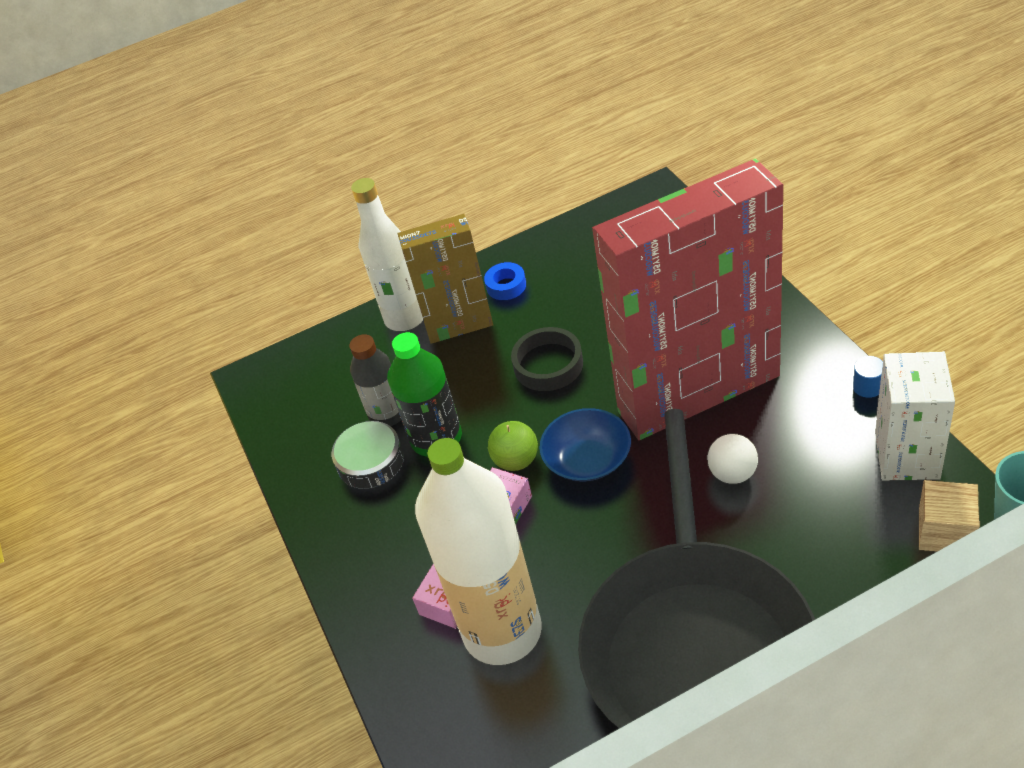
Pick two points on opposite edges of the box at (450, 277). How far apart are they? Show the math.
True span ≈ 8.8 cm
Edge pixels: (414, 288), (479, 269)
Apparent span = √((479 − 414)² + (288 − 269)²) = 68 px
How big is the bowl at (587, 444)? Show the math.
True span ≈ 10.8 cm
Edge pixels: (540, 444), (630, 444)
Apparent span = 630 − 540 = 90 px
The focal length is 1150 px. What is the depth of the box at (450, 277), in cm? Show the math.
Distance = focal length × true span / apparent span = 1150 × 8.8 / 68 = 148.8 cm
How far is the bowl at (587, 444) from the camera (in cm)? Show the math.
Distance = focal length × true span / apparent span = 1150 × 10.8 / 90 = 138.0 cm
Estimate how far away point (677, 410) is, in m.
1.322
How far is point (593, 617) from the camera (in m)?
1.203
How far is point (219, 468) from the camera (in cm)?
230.9
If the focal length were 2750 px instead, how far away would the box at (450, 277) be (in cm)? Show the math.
Distance = focal length × true span / apparent span = 2750 × 8.8 / 68 = 355.9 cm
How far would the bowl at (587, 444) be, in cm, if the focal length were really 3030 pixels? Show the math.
Distance = focal length × true span / apparent span = 3030 × 10.8 / 90 = 363.6 cm
